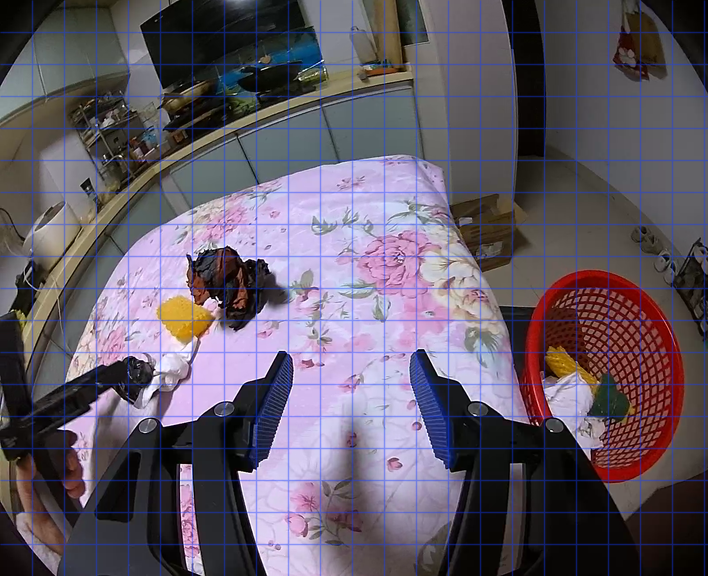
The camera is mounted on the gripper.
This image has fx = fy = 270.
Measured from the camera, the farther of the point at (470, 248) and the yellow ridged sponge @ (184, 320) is the point at (470, 248).
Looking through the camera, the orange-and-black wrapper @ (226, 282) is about 23.8 cm away.
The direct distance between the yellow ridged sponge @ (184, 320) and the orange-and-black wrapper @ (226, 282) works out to 6.9 cm.
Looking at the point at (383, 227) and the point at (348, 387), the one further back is the point at (383, 227).
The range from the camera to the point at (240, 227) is 37.2 cm.
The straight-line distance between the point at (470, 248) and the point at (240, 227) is 85.8 cm.
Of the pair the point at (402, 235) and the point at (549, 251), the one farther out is the point at (549, 251).
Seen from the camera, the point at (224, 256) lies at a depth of 23.7 cm.
